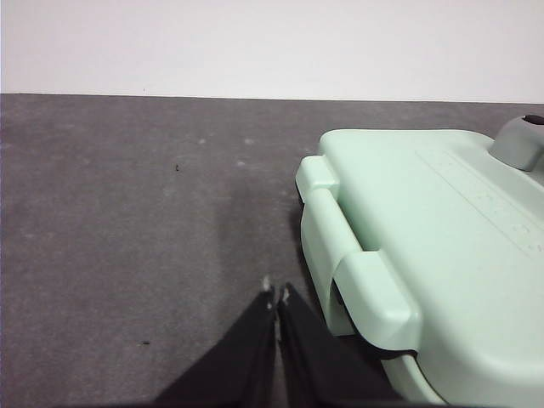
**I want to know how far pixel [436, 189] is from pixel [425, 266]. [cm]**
8.6 centimetres

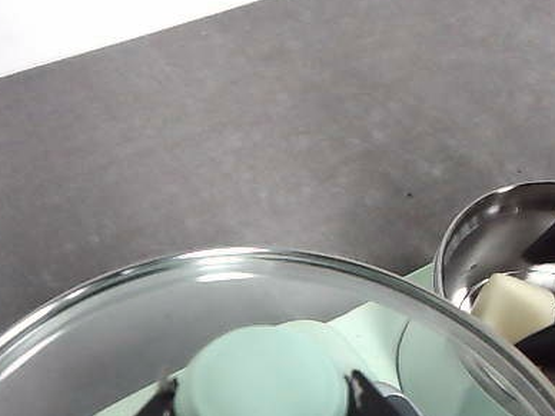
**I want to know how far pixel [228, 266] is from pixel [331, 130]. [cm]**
40.4 centimetres

